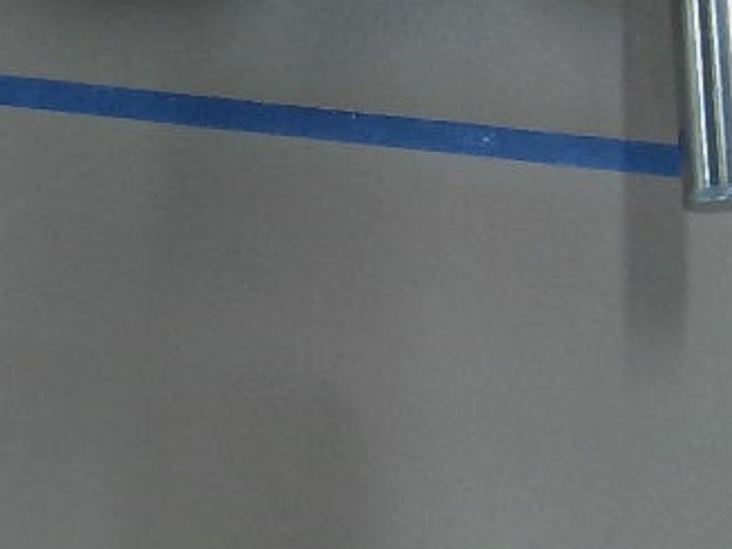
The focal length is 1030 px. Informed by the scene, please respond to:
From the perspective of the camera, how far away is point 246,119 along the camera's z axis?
33.6cm

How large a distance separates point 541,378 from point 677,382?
43 millimetres

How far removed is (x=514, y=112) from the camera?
1.090 feet

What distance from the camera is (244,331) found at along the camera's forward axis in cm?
33.6

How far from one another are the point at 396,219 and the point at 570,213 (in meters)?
0.055

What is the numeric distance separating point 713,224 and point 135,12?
0.197 meters

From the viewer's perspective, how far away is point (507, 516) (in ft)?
1.086

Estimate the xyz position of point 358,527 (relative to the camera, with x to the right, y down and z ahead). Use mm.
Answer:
(-3, 83, 333)

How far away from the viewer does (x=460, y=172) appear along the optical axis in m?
0.333

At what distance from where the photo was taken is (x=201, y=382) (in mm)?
336

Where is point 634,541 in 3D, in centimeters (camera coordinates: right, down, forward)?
(8.6, 8.5, 32.9)

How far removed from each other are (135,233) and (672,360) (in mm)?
178

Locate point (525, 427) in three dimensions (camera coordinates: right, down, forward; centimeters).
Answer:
(5.1, 4.9, 33.1)

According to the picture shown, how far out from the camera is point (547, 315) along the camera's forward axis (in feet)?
1.087

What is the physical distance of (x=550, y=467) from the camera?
0.331 m

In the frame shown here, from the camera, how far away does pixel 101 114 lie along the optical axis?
33.9 cm

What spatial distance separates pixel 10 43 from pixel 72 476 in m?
0.144
